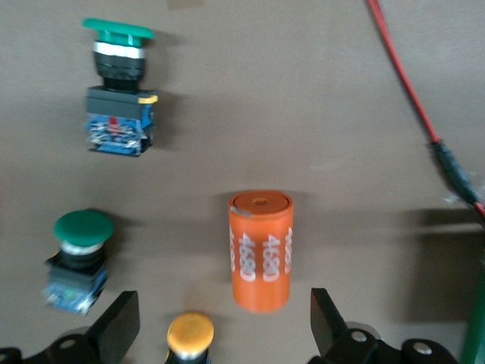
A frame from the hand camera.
(1) Would a person facing the camera see the orange cylinder near (260, 212) to the right of the green button near (85, 227)?
Solution: No
(2) After a left-right flip of the image, is the orange cylinder near (260, 212) to the left or right of the green button near (85, 227)?
Solution: Left
